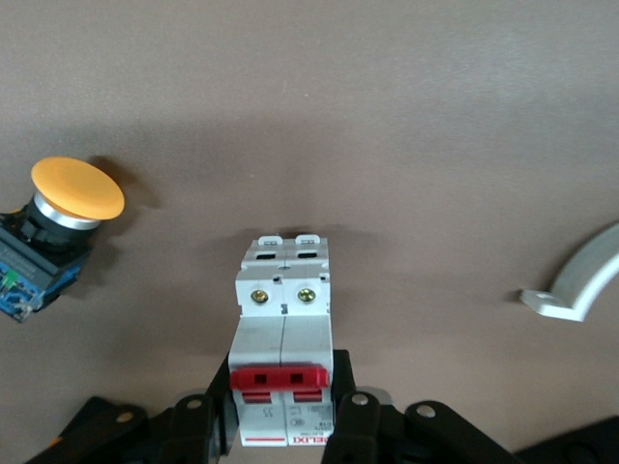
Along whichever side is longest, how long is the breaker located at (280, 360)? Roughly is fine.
About 0.09 meters, I think.
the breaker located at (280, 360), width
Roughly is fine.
It measures about 0.03 meters.
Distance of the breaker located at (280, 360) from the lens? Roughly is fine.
I'd say 0.13 meters.
